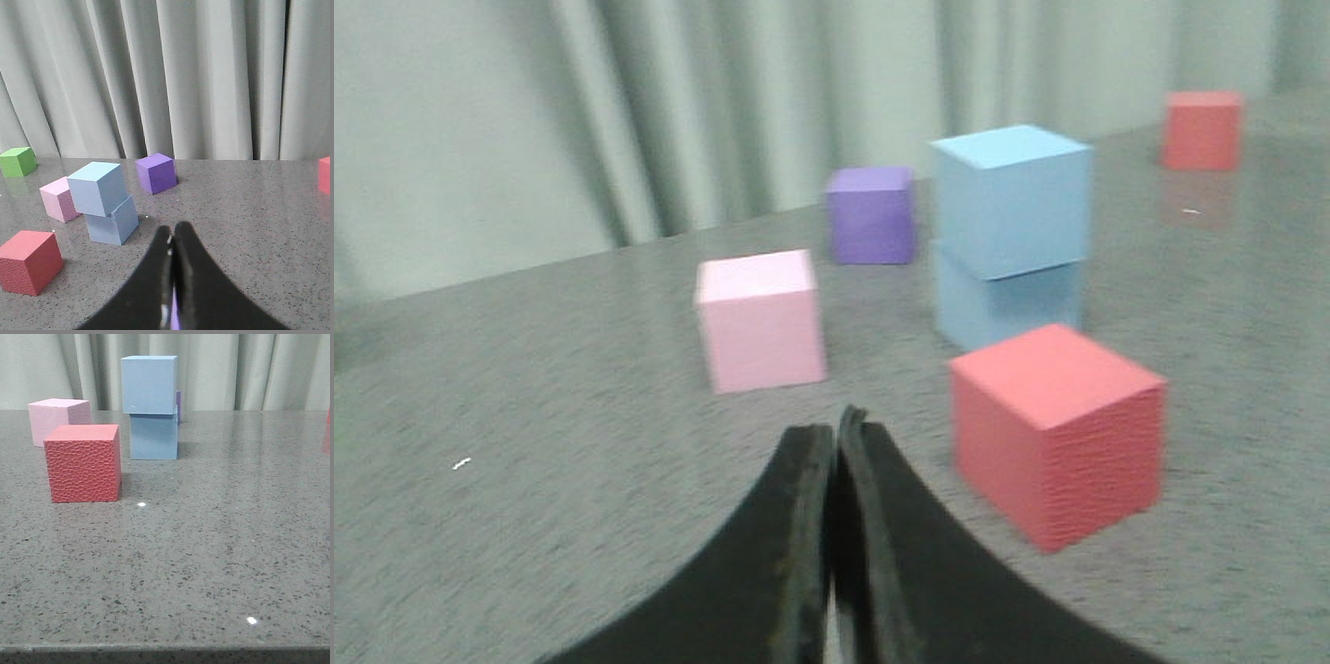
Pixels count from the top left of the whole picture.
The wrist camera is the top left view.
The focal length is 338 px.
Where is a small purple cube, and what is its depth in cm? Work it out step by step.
Position in the image: (156, 172)
Endpoints: (152, 154), (163, 191)
Size in the image = sqrt((163 - 152)**2 + (191 - 154)**2) = 39 px
True size ~ 8.2 cm
Depth = focal length * true size / size in the image = 338 * 8.2 / 39 = 71.1 cm
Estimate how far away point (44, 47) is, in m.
0.872
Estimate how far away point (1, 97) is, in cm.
97.3
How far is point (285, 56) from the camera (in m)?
0.676
